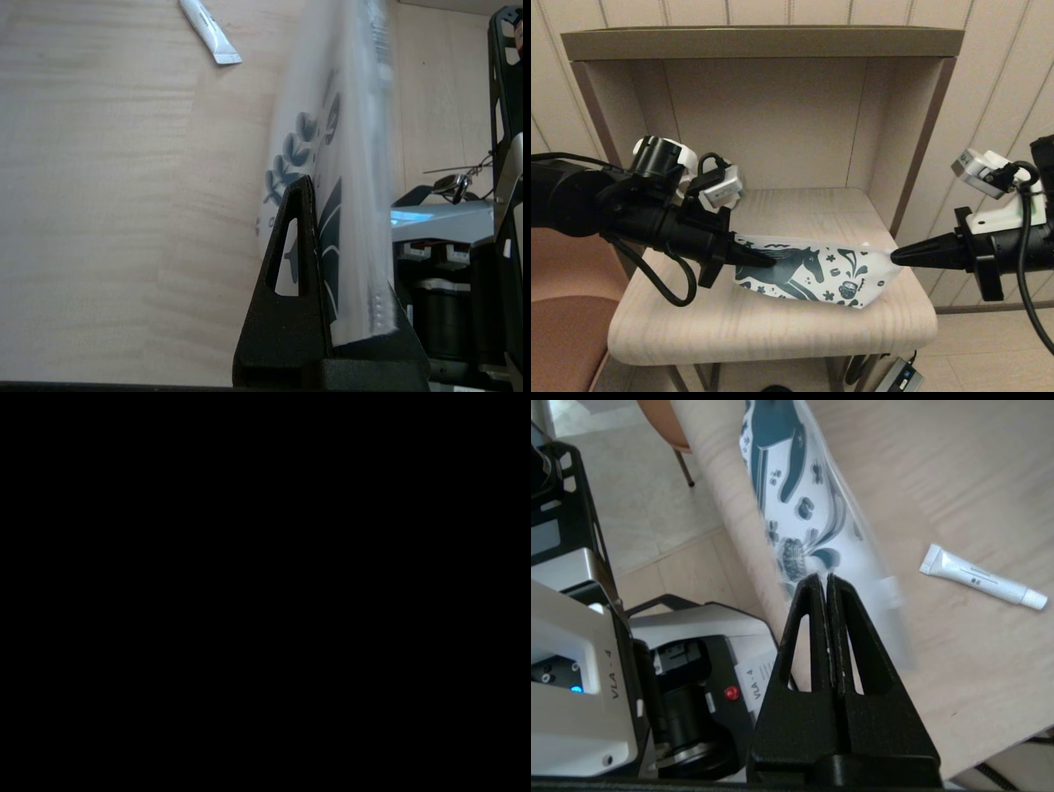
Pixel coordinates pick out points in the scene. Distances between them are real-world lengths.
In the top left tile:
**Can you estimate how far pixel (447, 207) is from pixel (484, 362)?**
41.0 cm

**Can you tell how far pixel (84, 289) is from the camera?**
18.1 cm

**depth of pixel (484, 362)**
42.7 cm

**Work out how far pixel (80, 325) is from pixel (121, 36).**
18.5 cm

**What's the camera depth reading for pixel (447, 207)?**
76.7 cm

